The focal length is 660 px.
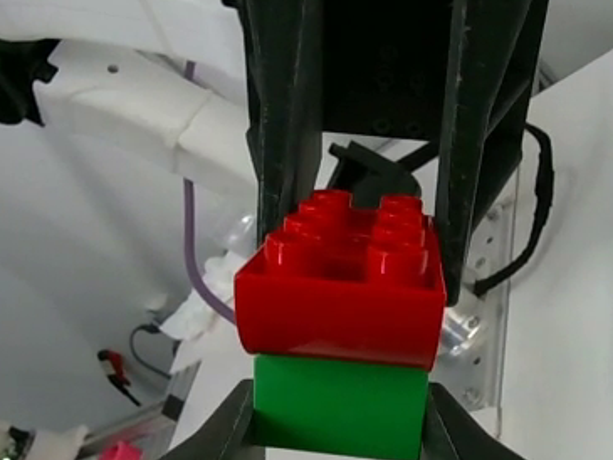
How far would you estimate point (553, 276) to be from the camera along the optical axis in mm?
475

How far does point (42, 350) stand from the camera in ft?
5.546

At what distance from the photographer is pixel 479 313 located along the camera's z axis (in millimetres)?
501

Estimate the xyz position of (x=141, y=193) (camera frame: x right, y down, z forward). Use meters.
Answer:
(-0.278, -0.059, 1.157)

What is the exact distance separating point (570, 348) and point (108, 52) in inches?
14.01

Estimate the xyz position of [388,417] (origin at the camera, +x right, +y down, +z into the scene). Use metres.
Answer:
(0.015, 0.035, 0.120)

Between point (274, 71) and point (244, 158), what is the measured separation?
28.6cm

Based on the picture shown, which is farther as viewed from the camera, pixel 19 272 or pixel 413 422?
pixel 19 272

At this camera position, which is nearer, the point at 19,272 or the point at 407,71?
the point at 407,71

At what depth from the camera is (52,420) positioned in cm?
196.5

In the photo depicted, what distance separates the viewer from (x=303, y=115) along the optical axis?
161 mm

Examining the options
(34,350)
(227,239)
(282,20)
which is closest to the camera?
(282,20)

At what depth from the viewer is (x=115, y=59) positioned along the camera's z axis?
442mm

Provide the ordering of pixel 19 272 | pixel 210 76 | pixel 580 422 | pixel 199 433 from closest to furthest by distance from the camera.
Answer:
pixel 199 433
pixel 580 422
pixel 210 76
pixel 19 272

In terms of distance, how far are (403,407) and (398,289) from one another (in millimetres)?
27

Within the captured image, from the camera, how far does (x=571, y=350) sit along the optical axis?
420mm

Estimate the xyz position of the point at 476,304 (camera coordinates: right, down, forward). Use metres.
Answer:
(0.132, 0.058, 0.503)

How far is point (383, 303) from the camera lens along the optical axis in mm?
105

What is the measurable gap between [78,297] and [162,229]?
39.0 cm

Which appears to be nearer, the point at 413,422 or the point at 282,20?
the point at 413,422

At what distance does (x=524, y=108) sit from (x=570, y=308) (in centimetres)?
29.4

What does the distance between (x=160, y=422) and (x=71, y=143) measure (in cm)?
49.9

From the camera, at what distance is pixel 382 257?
0.107 meters
